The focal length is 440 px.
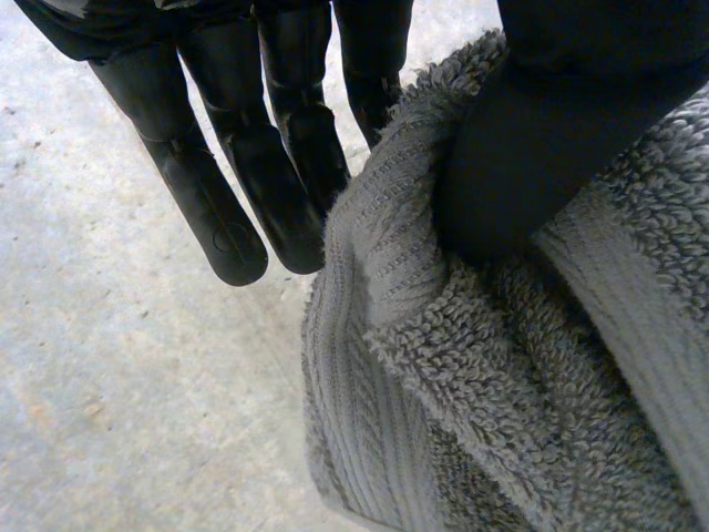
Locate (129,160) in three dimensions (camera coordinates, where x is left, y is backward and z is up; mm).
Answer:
(357, -681, 173)

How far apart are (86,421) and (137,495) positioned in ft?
0.398

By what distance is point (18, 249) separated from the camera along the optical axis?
60.4 centimetres

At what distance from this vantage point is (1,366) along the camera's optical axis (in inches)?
22.32

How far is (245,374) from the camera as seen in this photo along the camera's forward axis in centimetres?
65.9

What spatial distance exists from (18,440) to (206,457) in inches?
9.23

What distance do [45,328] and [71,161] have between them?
0.253 m

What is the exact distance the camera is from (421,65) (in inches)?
35.22

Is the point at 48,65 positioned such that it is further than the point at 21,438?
Yes

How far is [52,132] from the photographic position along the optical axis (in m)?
0.654

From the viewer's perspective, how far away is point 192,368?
0.637m

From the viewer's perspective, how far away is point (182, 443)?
1.999 ft

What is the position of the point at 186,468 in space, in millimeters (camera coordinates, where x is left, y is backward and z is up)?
(236, -604, -278)

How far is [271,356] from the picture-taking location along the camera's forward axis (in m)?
0.677

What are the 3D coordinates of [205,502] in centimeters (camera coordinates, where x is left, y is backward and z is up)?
(20.9, -60.1, -32.4)

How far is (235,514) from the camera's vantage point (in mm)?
609

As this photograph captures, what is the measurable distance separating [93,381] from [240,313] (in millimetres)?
219

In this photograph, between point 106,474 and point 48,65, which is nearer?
point 106,474

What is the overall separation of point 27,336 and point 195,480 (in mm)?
302

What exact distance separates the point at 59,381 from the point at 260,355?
0.270 metres
